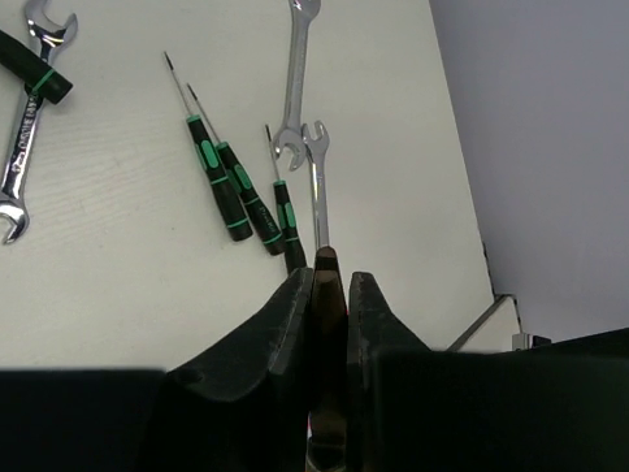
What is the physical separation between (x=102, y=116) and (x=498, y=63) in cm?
51.0

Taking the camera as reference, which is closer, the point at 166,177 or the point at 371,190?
the point at 166,177

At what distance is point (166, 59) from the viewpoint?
362mm

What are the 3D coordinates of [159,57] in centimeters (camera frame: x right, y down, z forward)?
(-10.8, -12.5, 35.9)

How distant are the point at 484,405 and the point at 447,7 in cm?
72.4

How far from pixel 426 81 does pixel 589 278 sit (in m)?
0.338

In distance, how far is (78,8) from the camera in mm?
322

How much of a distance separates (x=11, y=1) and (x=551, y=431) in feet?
1.168

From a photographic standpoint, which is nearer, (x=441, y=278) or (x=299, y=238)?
(x=299, y=238)

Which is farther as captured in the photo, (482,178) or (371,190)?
(482,178)

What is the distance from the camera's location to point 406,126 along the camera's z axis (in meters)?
0.567

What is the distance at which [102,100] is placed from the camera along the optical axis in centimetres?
32.9

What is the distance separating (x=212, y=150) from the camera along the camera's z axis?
1.223 feet

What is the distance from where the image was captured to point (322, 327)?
4.88 inches

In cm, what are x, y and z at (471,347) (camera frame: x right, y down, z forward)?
(19.7, 14.0, 63.0)

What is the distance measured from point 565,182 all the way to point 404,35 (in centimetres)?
27.9

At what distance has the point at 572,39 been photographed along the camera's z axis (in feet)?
1.887

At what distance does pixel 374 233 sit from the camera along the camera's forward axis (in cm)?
51.8

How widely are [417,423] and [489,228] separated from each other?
733 mm

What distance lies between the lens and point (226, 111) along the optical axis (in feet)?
1.305

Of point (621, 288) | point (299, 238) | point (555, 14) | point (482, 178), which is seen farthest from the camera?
point (482, 178)

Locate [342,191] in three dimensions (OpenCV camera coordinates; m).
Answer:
(0.027, -0.043, 0.487)

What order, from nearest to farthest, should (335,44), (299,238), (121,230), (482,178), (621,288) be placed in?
(121,230) → (299,238) → (335,44) → (621,288) → (482,178)
